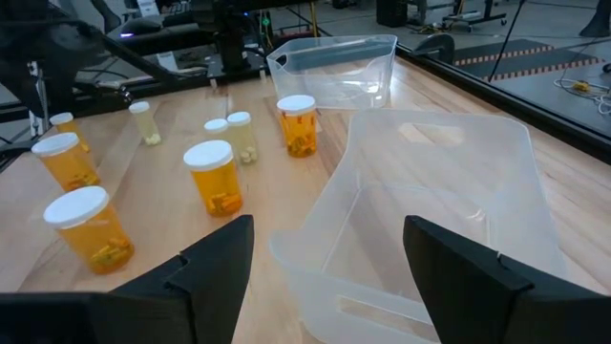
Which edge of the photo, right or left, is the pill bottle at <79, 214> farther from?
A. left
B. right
B
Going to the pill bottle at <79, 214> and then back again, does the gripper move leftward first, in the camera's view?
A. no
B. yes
B
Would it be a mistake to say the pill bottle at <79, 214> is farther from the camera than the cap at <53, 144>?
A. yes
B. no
A
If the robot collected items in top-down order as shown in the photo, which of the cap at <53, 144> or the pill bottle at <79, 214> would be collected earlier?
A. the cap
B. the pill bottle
A
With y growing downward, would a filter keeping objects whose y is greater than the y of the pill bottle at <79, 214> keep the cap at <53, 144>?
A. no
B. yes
A
